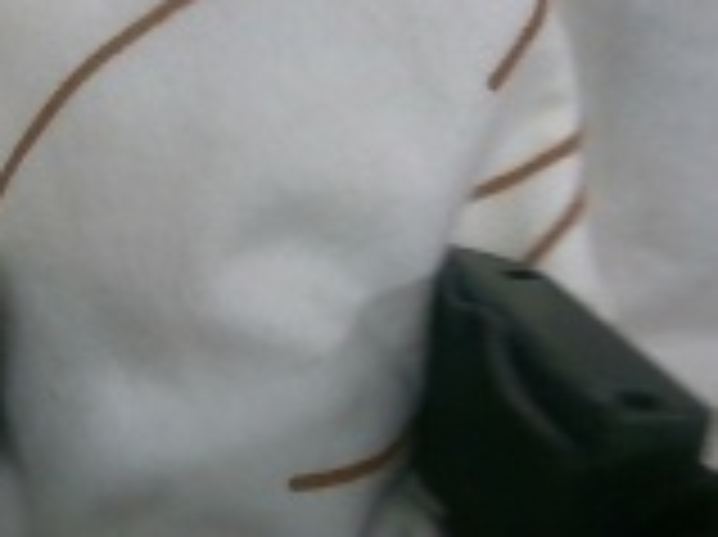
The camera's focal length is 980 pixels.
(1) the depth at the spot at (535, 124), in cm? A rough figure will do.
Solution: 11 cm
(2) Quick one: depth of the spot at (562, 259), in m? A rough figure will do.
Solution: 0.11 m
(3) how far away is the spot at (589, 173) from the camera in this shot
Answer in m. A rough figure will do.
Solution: 0.11 m
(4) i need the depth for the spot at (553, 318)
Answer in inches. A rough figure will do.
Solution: 4 in
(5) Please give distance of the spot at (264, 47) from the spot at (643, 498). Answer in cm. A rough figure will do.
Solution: 6 cm
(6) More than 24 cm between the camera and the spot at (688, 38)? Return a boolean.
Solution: false
